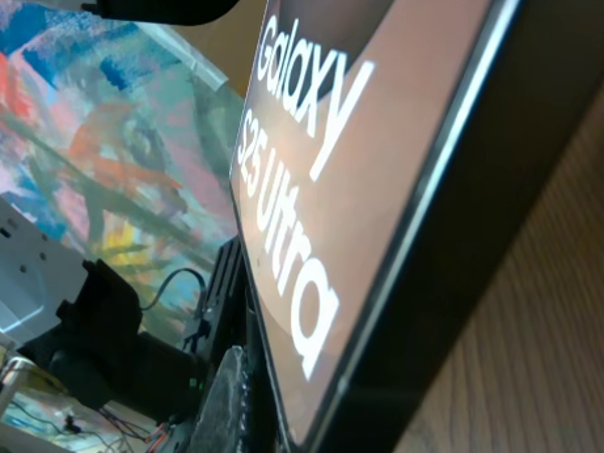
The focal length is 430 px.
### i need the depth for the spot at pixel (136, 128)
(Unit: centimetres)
Approximately 89.2 centimetres.

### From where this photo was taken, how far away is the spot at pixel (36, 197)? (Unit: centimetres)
Looks like 107.0 centimetres.

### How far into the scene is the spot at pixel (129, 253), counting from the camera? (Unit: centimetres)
Its depth is about 119.4 centimetres.

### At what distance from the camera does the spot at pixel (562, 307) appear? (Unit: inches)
Maybe 8.6 inches.

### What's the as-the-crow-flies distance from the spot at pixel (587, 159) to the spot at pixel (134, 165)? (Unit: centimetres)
They're about 90.6 centimetres apart.

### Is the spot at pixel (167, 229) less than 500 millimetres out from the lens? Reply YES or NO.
NO

